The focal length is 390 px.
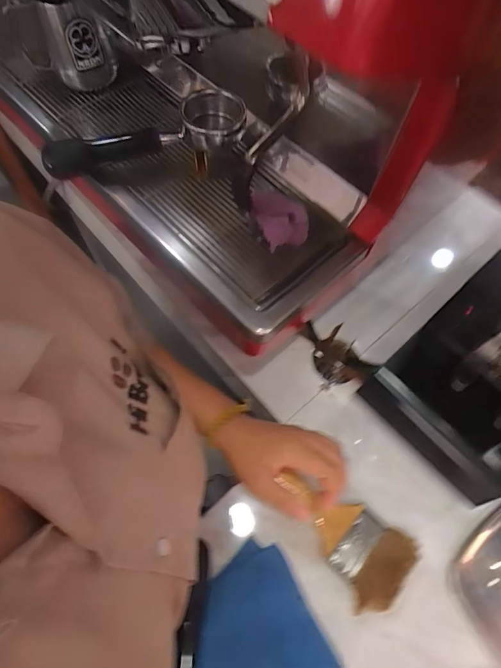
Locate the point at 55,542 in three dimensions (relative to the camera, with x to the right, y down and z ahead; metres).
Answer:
(-0.104, 0.111, 0.208)

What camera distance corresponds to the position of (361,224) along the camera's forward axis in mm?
443

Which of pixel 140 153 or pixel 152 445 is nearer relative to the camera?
pixel 152 445

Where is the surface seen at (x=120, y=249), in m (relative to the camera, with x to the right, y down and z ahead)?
(-0.229, -0.150, 0.687)

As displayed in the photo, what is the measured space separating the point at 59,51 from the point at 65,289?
1.314ft

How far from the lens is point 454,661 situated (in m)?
0.40

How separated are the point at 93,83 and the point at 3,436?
1.652ft

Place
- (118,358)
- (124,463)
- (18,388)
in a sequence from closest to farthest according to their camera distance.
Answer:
(18,388), (124,463), (118,358)

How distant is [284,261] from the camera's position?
412 mm

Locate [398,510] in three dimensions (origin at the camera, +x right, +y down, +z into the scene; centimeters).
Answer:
(17.4, 20.7, 45.6)

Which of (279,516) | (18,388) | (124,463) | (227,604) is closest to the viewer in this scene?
(18,388)

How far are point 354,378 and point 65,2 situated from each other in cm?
55.3

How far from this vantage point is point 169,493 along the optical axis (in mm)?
303

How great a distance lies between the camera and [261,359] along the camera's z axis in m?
0.54

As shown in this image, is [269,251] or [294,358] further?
[294,358]

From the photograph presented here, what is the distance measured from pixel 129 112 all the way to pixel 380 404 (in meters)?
0.51

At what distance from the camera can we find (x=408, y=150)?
34.2cm

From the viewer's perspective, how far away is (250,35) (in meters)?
0.44

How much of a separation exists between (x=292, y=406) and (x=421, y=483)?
180 mm

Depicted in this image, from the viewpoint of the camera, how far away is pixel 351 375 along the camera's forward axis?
52.8 centimetres

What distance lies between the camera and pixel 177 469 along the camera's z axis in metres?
0.31

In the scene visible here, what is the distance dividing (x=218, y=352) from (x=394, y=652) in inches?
15.13

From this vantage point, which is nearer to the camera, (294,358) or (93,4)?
(93,4)
